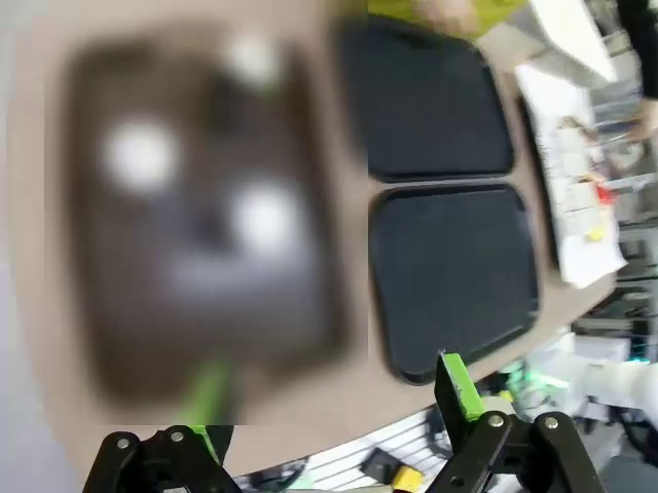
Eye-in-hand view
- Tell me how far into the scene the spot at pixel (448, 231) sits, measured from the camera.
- 51.6 centimeters
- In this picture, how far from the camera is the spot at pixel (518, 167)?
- 60.3 centimeters
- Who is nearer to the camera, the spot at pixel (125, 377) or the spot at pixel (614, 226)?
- the spot at pixel (125, 377)
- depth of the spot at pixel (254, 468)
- 38.6 centimeters
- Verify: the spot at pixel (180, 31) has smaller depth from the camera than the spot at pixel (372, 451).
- yes
